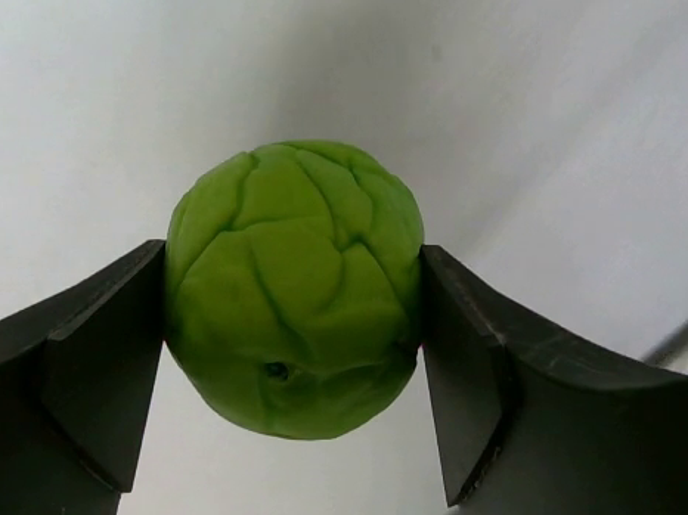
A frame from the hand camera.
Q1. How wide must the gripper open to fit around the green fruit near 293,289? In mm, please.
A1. 55 millimeters

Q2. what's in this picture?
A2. a round, green, creased object sits between two dark gripper fingers, with a plain whitish surface behind it.

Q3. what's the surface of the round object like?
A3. it has curved grooves and creases running across it, with a small dark hole near the bottom.

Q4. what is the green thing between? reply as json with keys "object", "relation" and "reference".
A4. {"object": "green round thing", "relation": "between", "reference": "two dark gripper fingers"}

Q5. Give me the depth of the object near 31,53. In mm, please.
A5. 216 millimeters

